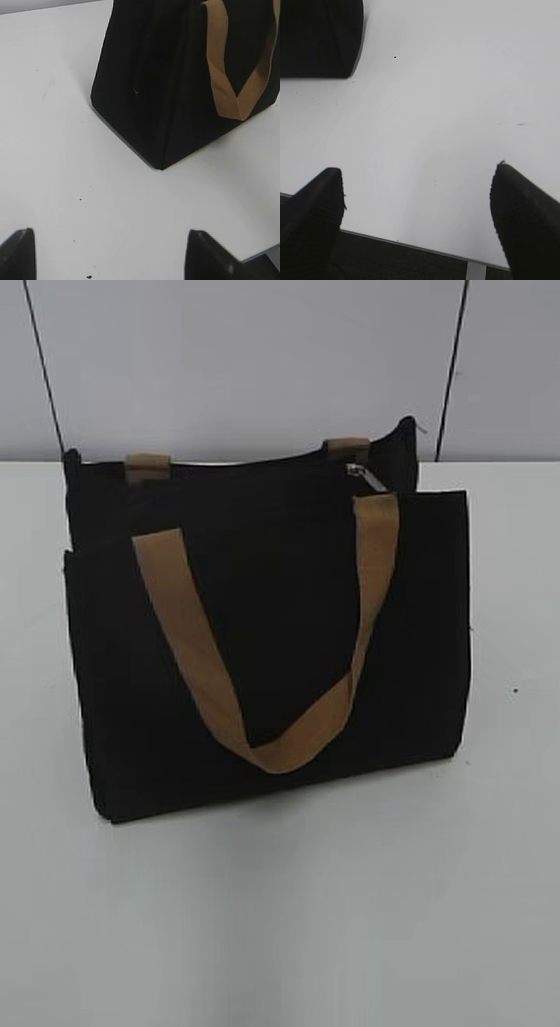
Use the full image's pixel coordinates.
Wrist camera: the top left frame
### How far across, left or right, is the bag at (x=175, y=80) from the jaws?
right: 2.8 inches

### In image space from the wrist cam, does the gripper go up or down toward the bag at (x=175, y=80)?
up

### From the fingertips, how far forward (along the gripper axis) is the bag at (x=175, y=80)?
approximately 10.8 inches

